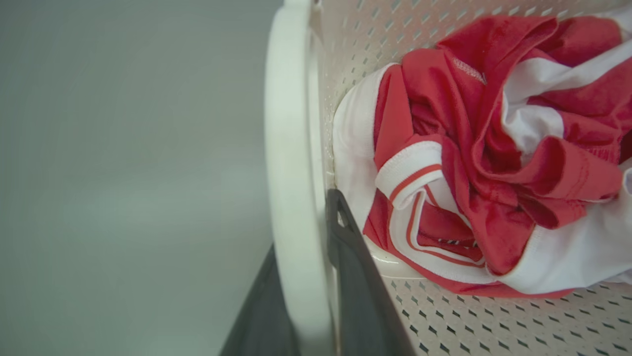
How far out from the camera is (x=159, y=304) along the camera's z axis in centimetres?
26.7

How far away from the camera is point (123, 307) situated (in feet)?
0.871

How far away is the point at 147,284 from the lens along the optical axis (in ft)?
0.877

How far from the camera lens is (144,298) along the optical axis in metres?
0.267

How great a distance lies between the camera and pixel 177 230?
26.8 cm

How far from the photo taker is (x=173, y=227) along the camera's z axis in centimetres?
26.8
